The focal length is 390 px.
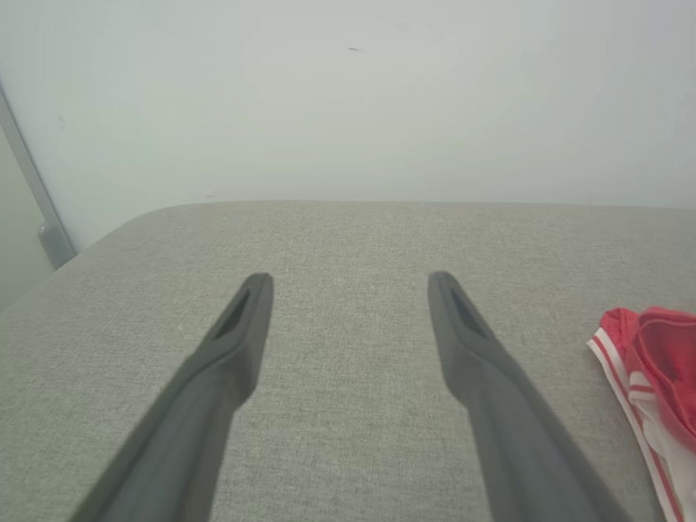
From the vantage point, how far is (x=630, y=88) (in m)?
0.513

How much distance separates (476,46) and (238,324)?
0.567 metres

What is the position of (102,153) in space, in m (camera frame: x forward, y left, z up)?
(0.717, 0.436, 0.194)

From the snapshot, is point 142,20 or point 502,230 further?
point 142,20

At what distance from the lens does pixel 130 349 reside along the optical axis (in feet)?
0.947

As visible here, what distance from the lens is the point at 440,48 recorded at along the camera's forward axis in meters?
0.530

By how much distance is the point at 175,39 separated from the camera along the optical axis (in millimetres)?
586

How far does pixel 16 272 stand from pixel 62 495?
716mm

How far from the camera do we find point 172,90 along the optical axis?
24.84 inches

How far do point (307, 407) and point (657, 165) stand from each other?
632 millimetres

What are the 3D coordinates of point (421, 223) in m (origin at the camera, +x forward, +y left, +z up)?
(0.421, -0.081, 0.041)

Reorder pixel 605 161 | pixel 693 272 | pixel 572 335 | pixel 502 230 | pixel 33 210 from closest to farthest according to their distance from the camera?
pixel 572 335
pixel 693 272
pixel 502 230
pixel 605 161
pixel 33 210

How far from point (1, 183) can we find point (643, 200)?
108.1cm

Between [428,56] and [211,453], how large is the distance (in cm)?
58.3

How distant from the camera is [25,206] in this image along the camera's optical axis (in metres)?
0.748

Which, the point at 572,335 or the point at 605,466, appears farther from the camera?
the point at 572,335

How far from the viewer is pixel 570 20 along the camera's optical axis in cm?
48.5

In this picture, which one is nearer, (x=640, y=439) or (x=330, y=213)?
(x=640, y=439)

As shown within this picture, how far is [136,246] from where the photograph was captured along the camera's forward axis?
1.417ft

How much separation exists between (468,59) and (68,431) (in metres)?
0.586

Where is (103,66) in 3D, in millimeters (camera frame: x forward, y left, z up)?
(629, 386, 309)

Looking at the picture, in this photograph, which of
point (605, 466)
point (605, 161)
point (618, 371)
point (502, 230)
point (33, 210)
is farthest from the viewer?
point (33, 210)

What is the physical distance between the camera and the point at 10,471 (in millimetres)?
220
